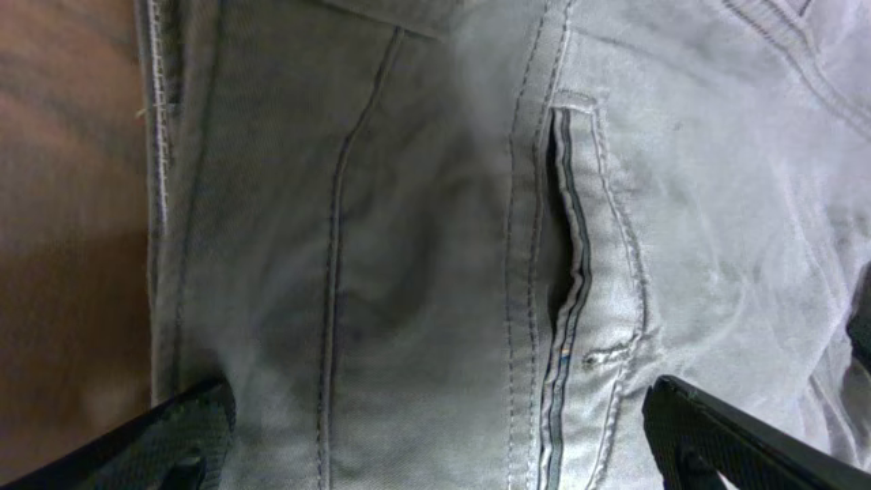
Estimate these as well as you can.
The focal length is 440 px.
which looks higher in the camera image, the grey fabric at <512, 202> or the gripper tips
the grey fabric at <512, 202>
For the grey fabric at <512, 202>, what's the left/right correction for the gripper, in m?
0.024 m right
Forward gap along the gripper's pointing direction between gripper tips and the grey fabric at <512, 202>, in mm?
about 61 mm
